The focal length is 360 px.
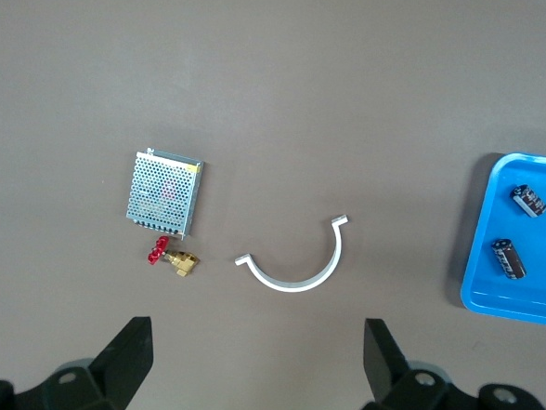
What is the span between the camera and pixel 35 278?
656 mm

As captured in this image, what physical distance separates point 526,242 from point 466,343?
0.202 m

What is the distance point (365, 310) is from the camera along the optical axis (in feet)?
2.043

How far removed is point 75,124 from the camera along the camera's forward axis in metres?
0.604

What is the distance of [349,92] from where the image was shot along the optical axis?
0.565 metres

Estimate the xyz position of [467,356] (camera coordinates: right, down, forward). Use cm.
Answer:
(34.3, 26.7, 62.4)

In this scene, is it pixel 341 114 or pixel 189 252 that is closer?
pixel 341 114

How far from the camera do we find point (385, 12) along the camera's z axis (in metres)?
0.541

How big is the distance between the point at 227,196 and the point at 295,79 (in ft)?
0.719

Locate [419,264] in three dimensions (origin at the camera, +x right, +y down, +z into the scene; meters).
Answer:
(0.247, 0.101, 0.602)

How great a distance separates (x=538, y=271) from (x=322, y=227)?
368mm

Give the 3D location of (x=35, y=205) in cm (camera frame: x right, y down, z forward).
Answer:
(-41.5, 0.2, 63.3)

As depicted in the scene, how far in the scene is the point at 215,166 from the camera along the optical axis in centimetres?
59.9

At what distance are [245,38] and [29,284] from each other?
577 mm

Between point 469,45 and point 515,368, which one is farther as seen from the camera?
point 515,368

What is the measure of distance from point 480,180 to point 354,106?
0.238 metres

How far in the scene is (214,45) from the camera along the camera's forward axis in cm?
56.7

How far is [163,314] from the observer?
2.135 ft

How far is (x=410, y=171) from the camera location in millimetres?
578

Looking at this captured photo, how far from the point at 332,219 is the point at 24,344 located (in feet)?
2.025

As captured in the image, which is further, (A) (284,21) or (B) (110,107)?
(B) (110,107)
